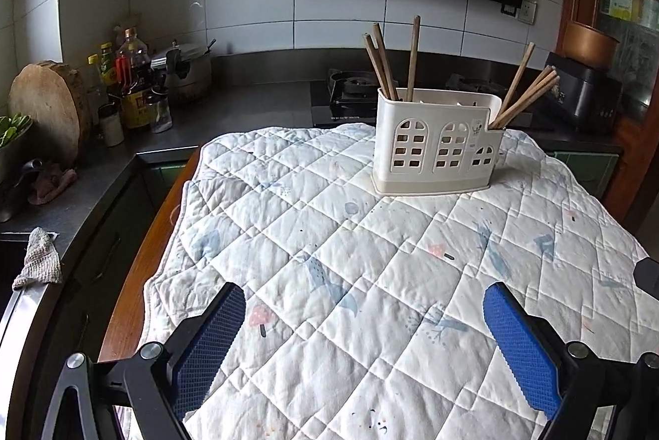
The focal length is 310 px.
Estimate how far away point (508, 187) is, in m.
0.49
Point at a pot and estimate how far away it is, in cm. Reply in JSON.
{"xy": [589, 46], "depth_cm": 75.2}
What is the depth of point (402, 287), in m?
0.31
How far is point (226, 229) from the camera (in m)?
0.37
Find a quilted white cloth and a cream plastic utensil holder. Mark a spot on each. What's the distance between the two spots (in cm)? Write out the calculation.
Quilted white cloth: at (365, 395), depth ≈ 21.5 cm
Cream plastic utensil holder: at (434, 143), depth ≈ 40.9 cm
Difference across the image ≈ 25.6 cm
Depth difference = 40.9 - 21.5 = 19.4 cm
Total distance = √(difference across the image² + depth difference²) = √(25.6² + 19.4²) = 32.1 cm
